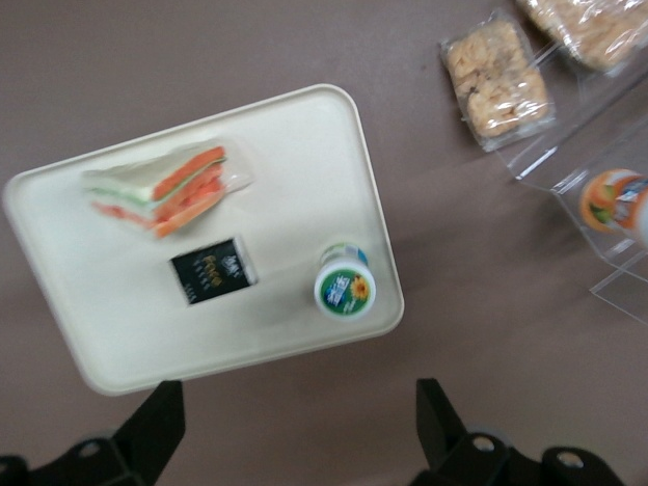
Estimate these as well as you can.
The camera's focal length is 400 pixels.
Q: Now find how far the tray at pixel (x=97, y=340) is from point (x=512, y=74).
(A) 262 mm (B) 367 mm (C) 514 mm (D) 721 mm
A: (C) 514 mm
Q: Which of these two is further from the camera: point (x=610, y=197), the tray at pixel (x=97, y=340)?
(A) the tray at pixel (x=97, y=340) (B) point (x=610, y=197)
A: (A) the tray at pixel (x=97, y=340)
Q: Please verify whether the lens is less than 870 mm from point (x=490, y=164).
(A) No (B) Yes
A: (B) Yes
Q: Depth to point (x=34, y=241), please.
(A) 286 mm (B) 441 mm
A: (B) 441 mm
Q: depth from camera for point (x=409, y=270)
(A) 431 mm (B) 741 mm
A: (A) 431 mm
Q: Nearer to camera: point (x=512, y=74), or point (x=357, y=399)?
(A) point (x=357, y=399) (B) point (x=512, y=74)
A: (B) point (x=512, y=74)
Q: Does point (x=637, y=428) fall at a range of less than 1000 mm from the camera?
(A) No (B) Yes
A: (B) Yes
